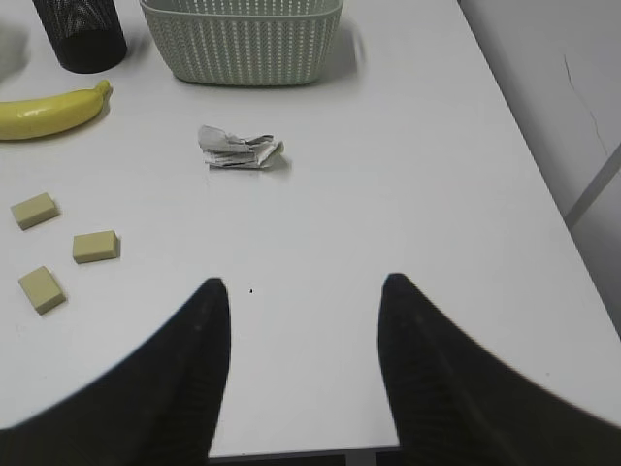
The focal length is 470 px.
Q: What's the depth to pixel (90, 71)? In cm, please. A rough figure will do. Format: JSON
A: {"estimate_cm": 52}
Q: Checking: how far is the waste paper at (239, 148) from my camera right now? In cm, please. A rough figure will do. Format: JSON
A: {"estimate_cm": 43}
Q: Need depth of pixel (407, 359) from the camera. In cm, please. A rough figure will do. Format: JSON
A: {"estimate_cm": 10}
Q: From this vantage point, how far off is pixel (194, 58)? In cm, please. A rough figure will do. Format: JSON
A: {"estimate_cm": 48}
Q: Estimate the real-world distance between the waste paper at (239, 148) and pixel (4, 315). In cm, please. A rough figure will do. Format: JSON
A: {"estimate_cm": 22}
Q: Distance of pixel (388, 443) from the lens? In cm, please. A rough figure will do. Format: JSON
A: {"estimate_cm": 30}
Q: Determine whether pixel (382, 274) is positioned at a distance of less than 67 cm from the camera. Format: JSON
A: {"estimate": true}
